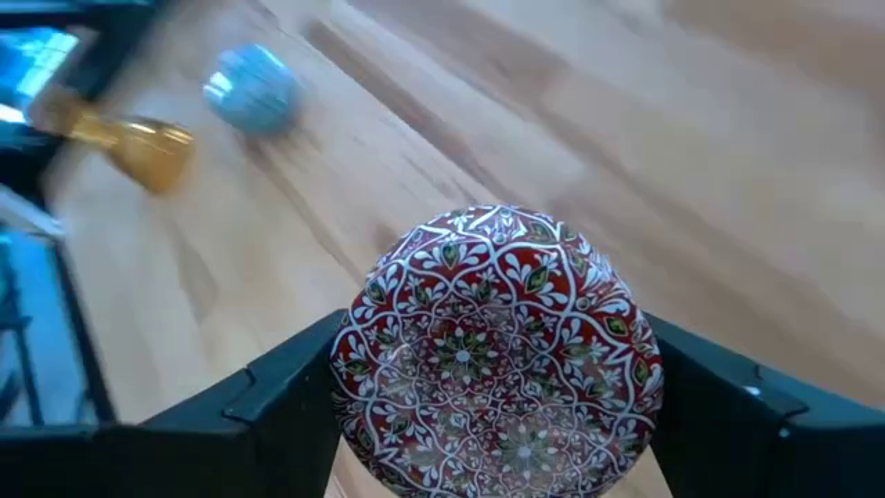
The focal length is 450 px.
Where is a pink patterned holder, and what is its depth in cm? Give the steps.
Position in the image: (495, 358)
Opposite edges: (332, 353), (657, 350)
Size in pixels = sqrt((657 - 332)^2 + (353 - 350)^2) = 325 px
Physical size: about 5.8 cm
Depth = focal length * physical size / size in pixels = 450 * 5.8 / 325 = 8.0 cm
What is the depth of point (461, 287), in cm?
7.6
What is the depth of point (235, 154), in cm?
36.8
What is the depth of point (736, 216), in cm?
19.7
